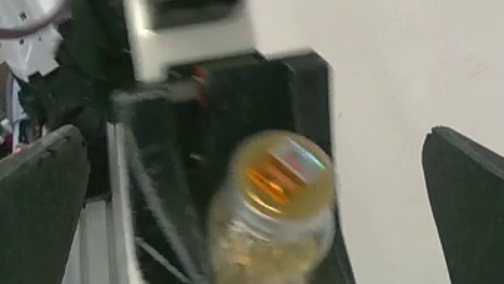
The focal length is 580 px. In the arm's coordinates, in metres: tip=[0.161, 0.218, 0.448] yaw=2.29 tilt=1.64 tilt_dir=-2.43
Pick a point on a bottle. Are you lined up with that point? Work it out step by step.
Bottle: at (271, 224)
Going straight down, the gripper lands at: (273, 278)
Gap right in the image ≈ 0.000 m
Gap up in the image ≈ 0.006 m
Image right, in the arm's axes = (cos(yaw), sin(yaw)) = (cos(2.29), sin(2.29)) = (-0.659, 0.752)
Image up, in the arm's axes = (-sin(yaw), cos(yaw)) = (-0.752, -0.659)
Move = gap right × image right + gap up × image up = 0.000 × (-0.659, 0.752) + 0.006 × (-0.752, -0.659) = (-0.005, -0.004) m
New position = tip + move = (0.161, 0.218) + (-0.005, -0.004) = (0.156, 0.214) m
Length of the move = √((-0.005)² + (-0.004)²) = 0.006 m
Lined up (within 0.02 m)? 0.006 < 0.02, so yes
